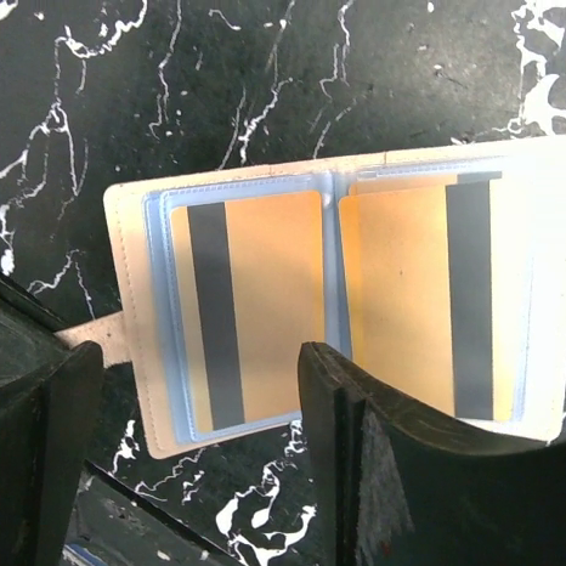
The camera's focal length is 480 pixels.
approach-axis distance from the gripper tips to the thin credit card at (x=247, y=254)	0.03 m
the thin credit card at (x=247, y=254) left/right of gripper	right
